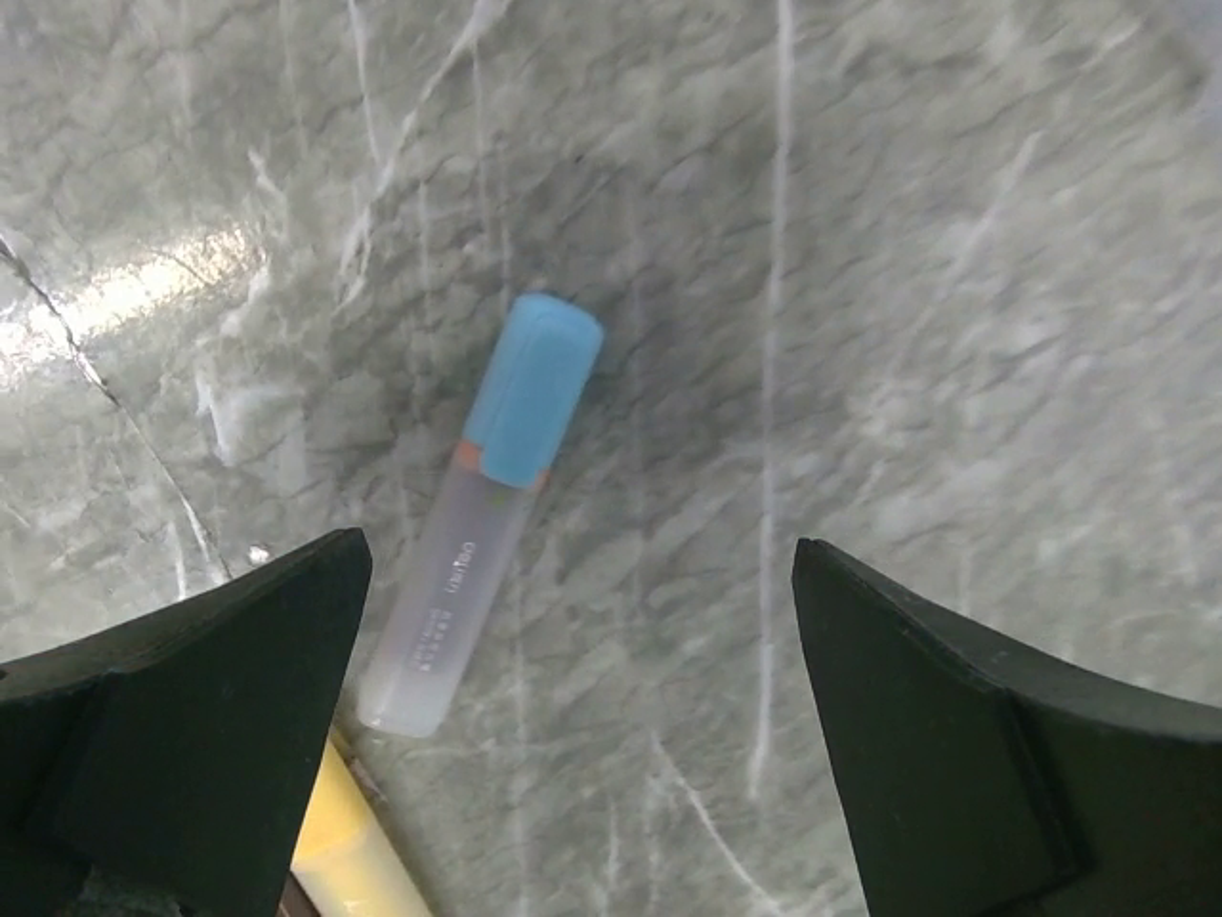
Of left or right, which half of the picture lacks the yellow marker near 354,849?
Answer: Right.
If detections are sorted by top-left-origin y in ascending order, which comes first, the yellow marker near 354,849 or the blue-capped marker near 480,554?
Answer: The blue-capped marker.
